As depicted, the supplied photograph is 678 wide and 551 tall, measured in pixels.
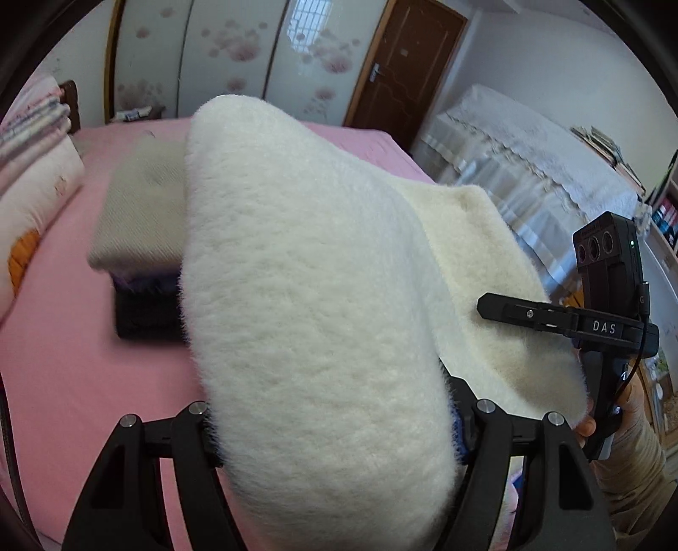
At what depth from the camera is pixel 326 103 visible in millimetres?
1770

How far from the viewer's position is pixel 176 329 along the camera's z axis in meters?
0.415

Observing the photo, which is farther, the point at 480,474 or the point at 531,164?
the point at 531,164

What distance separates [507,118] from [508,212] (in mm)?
780

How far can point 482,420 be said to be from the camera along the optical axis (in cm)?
6.5

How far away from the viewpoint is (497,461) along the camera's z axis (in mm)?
47

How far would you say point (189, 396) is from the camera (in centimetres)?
37.2

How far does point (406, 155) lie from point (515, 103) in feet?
3.397

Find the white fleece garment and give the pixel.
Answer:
(305,271)

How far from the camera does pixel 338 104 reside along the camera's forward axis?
1.799 metres

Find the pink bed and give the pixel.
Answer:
[85, 382]

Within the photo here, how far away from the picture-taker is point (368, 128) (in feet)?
8.581

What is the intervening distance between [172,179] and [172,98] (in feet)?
6.471

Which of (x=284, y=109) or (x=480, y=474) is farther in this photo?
(x=284, y=109)

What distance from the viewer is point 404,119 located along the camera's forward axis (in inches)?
101.15

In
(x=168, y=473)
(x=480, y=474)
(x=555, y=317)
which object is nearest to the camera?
(x=480, y=474)

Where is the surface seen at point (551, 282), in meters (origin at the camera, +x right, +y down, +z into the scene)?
(1.113, -0.039, 1.019)

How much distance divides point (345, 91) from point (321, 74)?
0.266 metres

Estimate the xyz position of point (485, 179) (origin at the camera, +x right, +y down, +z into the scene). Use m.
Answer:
(0.886, -0.654, 1.268)
